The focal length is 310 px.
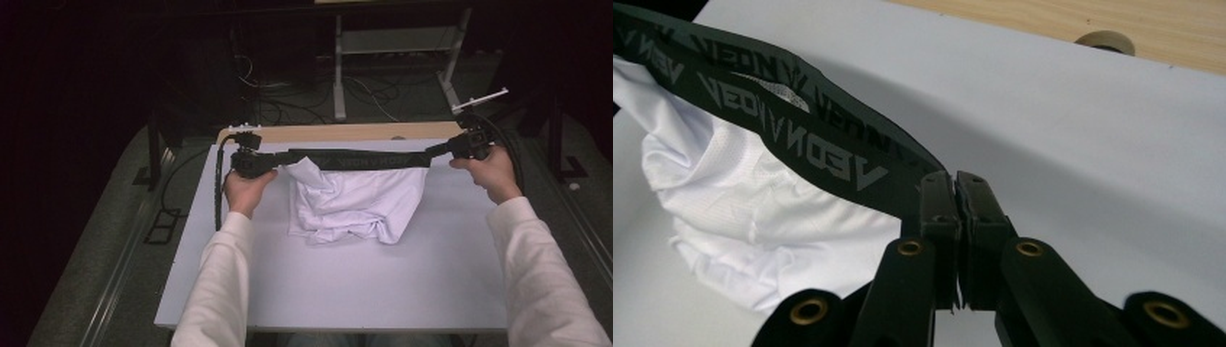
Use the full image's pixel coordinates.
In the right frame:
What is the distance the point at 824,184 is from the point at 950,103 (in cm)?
13.3

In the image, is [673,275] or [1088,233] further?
[673,275]

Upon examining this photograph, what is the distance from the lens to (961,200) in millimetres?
93

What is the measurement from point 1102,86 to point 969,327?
19.5cm

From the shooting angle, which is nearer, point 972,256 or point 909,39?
point 972,256

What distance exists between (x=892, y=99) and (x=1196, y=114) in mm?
224

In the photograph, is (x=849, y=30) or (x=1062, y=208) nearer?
(x=1062, y=208)

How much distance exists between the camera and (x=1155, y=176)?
0.644ft

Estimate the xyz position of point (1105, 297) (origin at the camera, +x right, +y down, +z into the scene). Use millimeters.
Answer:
(111, 73, 184)

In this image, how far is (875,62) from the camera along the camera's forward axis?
0.314 metres

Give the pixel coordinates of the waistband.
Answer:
(830, 144)

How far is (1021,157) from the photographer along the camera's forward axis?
0.757 feet

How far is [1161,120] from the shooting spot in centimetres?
20.6

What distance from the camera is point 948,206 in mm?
86

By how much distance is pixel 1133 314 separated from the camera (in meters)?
0.056

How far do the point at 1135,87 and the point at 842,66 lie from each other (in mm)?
264

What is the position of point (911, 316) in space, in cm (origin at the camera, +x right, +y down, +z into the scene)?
(-0.1, 2.4, 5.3)

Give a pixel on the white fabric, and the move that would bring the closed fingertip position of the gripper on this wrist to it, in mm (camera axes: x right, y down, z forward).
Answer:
(750, 210), offset (-150, 22, 149)

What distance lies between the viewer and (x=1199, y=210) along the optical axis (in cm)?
18.3
